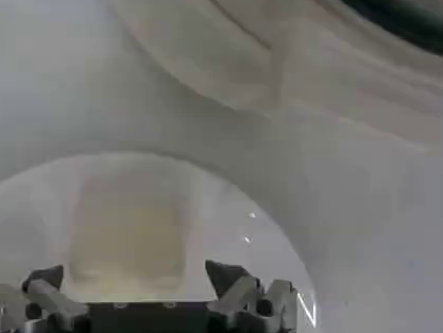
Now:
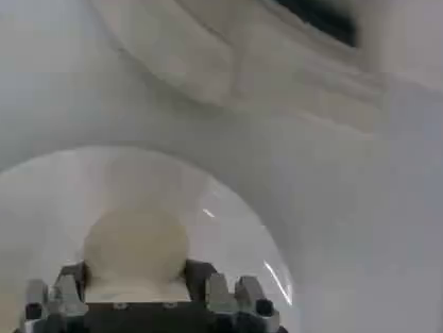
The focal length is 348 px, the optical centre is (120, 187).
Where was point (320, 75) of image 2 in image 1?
[379, 83]
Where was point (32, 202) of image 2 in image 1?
[40, 213]
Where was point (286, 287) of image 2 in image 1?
[311, 307]
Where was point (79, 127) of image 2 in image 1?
[92, 131]
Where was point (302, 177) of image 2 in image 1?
[329, 187]
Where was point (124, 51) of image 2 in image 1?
[142, 50]
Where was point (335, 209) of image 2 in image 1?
[363, 222]
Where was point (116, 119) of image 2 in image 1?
[132, 123]
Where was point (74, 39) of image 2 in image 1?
[89, 36]
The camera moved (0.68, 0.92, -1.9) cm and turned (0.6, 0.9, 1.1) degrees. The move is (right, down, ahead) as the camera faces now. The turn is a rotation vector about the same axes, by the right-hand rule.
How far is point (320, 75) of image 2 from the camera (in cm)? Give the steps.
Same point in image 1: (379, 83)
Lens distortion: small
Corrected for the turn = (379, 83) rotated by (-0.6, -0.9, -1.1) degrees = (368, 83)
Shift in x = 368 - 320 = 48 px
Pixels from centre = 368 - 120 = 248 px
Depth = (focal length * move right - pixels from centre * move ahead) / shift = (348 * 0.68 - 248 * (-1.9)) / 48 = (236.64 - (-471.2)) / 48 = 707.84 / 48 = 14.7 cm
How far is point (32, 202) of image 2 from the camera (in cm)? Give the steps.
Same point in image 1: (40, 213)
Lens distortion: small
Corrected for the turn = (40, 213) rotated by (-0.6, -0.9, -1.1) degrees = (35, 218)
Shift in y = 218 - 202 = 16 px
Pixels from centre = 218 - 187 = 31 px
Depth = (focal length * move down - pixels from centre * move ahead) / shift = (348 * 0.92 - 31 * (-1.9)) / 16 = (320.16 - (-58.9)) / 16 = 379.06 / 16 = 23.7 cm
